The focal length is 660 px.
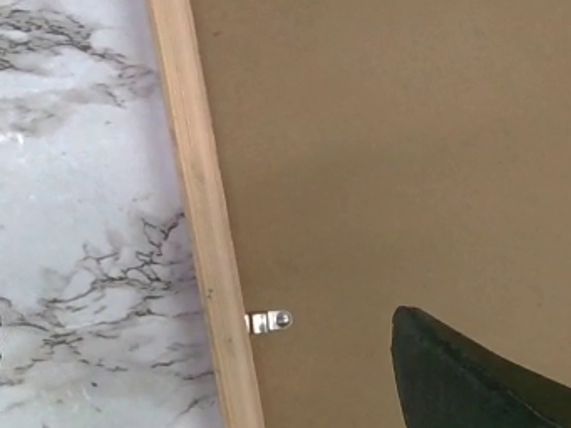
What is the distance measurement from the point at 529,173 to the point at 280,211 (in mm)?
103

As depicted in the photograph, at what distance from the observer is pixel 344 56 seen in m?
0.255

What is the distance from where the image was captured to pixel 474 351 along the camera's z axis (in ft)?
0.378

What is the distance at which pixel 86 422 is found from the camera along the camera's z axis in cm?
25.3

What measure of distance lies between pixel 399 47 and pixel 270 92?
0.053 m

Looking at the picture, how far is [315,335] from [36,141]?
131mm

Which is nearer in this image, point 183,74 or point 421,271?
point 183,74

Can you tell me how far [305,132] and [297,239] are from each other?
4.1cm

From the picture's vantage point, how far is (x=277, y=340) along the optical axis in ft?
0.840

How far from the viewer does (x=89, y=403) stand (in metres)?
0.253

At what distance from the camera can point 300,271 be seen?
0.256m

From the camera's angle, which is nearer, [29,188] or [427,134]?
[29,188]

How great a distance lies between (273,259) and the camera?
254mm

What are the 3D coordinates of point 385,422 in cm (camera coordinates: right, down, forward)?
(4.0, 8.5, 26.8)

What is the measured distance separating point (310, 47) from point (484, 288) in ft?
0.390

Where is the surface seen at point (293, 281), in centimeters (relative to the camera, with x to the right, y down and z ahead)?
(0.3, 2.6, 25.6)

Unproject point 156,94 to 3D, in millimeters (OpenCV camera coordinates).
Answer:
(-50, -46, 251)

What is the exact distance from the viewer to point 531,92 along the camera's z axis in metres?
0.271

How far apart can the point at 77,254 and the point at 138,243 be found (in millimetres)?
24

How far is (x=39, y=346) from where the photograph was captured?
0.247 metres

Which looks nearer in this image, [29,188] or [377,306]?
[29,188]
